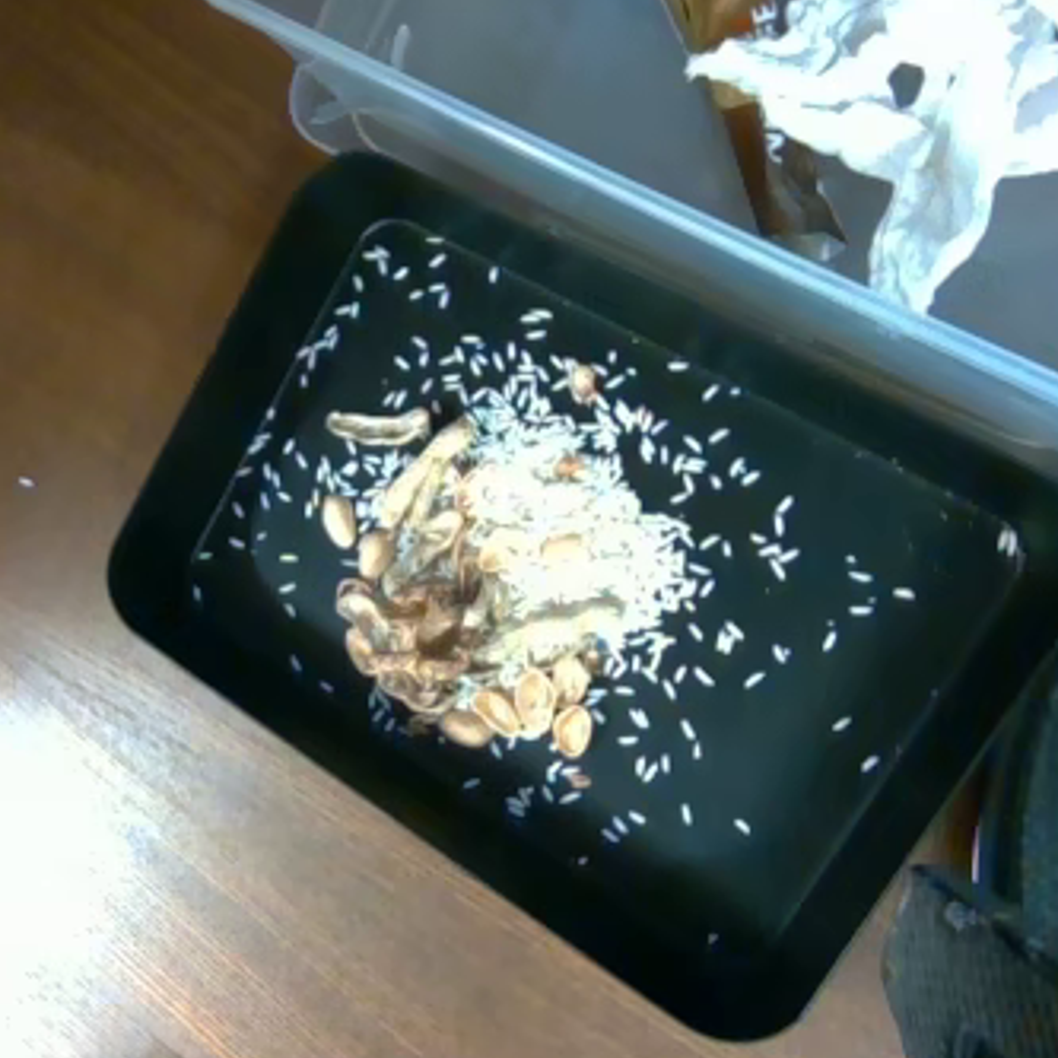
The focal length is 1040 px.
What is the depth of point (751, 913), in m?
0.34
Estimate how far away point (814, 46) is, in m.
0.30
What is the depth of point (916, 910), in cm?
9.2
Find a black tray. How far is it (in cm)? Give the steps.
Pixel: (716, 907)
Edges: (202, 378), (945, 796)
Apparent span = sqrt((945 - 202)**2 + (796 - 378)**2) = 853 px
Physical span ~ 28.1 cm
Depth = focal length * physical span / apparent span = 1040 * 28.1 / 853 = 34.3 cm
